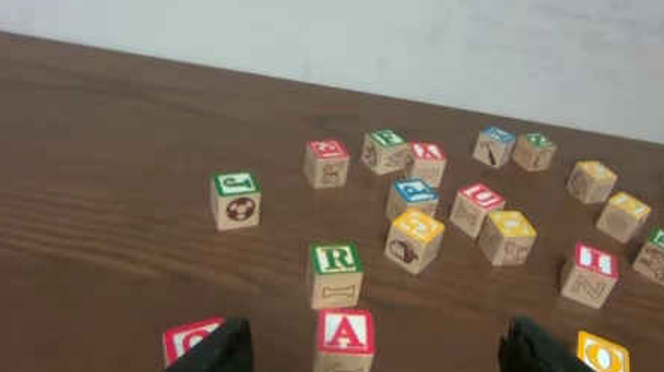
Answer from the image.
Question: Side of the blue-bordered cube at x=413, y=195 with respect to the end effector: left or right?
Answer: right

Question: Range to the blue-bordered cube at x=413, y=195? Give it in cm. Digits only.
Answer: 38.4

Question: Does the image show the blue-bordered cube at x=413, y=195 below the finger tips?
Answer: no

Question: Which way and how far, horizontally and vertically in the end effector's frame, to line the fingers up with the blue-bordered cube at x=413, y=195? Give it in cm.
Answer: right 3.1; down 11.4

